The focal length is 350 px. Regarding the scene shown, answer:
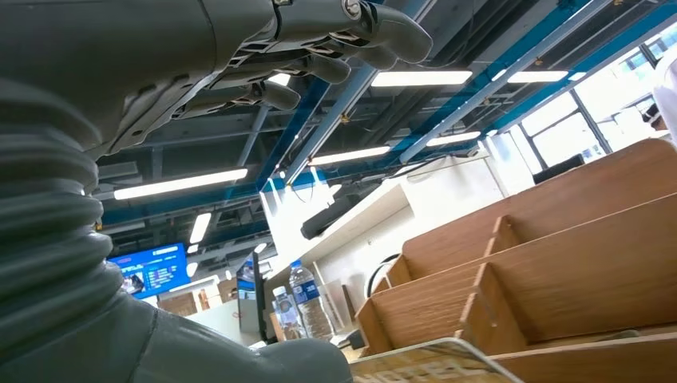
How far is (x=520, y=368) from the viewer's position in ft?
0.389

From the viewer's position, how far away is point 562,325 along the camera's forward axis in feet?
0.554

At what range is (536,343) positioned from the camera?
179 mm
